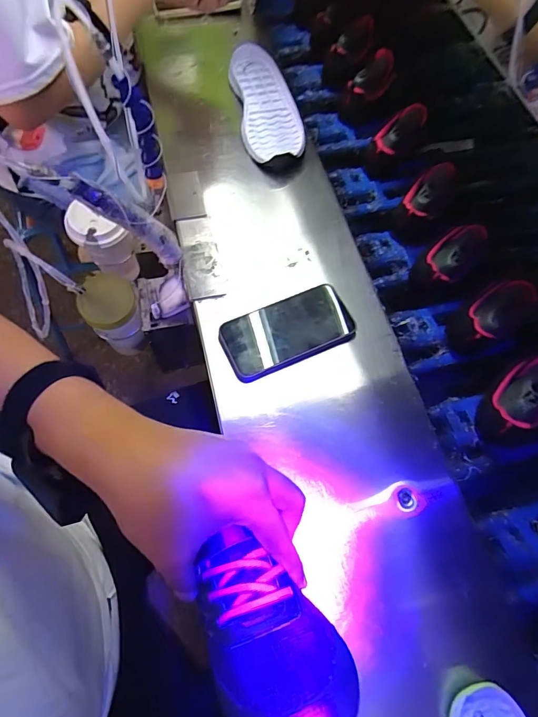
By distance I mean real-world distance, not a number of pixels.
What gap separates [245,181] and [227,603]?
0.56m

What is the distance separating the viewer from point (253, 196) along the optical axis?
600 mm

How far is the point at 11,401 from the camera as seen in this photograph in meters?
0.26

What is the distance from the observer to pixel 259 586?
0.791 feet

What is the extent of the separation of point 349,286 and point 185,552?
41.0 cm

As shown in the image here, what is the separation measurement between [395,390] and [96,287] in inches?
16.57

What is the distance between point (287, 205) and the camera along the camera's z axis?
0.60 meters

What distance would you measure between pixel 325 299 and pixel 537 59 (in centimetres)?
62.6

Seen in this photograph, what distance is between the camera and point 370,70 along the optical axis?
686 millimetres

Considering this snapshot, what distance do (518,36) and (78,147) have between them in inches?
31.06

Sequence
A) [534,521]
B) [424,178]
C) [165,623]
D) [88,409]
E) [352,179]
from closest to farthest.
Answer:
[88,409]
[534,521]
[165,623]
[424,178]
[352,179]

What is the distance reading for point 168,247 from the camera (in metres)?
0.51

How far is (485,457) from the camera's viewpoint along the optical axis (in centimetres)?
50.7

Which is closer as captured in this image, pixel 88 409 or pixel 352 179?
pixel 88 409

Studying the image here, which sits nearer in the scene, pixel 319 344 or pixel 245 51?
pixel 319 344

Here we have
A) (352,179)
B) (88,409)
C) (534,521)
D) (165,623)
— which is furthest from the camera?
(352,179)

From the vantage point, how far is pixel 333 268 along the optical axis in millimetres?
565

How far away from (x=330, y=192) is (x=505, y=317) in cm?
30.9

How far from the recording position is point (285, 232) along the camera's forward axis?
575 mm

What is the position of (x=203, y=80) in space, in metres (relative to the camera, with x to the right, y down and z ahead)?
(-0.119, -0.508, 0.732)

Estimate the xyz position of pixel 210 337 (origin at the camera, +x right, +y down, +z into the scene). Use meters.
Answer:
(-0.080, -0.028, 0.546)

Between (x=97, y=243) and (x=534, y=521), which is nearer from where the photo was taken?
(x=534, y=521)

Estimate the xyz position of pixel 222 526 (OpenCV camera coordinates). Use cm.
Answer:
(-2.8, 10.2, 24.4)
